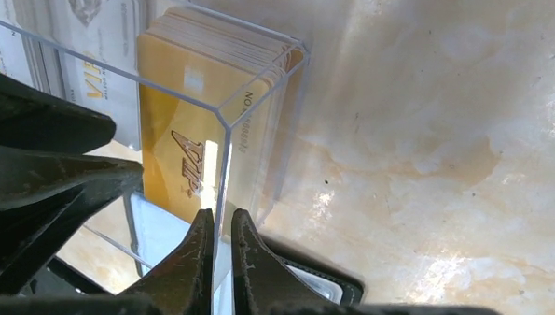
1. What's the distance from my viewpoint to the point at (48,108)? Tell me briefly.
12.9 centimetres or so.
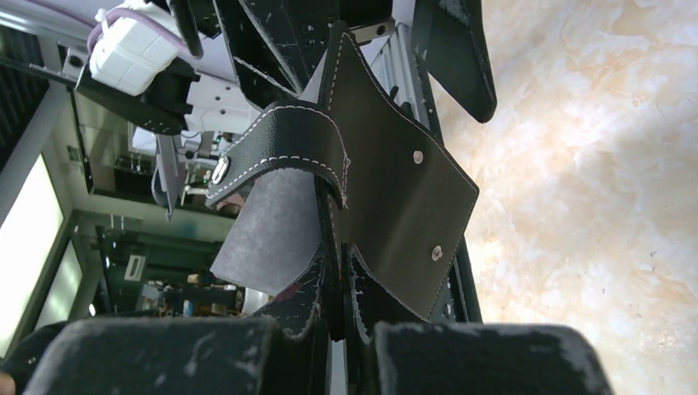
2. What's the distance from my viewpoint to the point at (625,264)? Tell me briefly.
27.4 centimetres or so.
